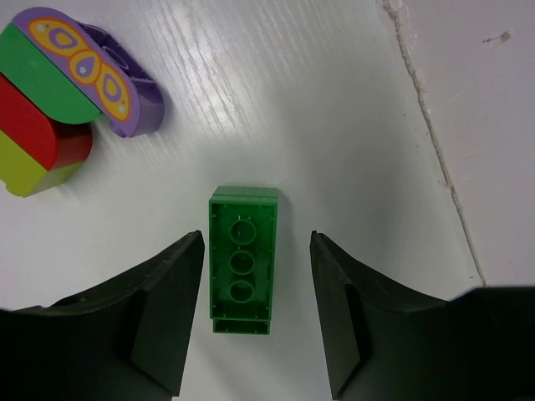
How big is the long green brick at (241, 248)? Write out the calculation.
Real size ≈ 7.9 cm
Edges: (237, 333), (244, 187)
Apparent size = sqrt((244 - 237)^2 + (333 - 187)^2) = 146 px
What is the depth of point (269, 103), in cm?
16.8
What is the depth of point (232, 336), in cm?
20.5
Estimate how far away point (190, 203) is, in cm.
18.3
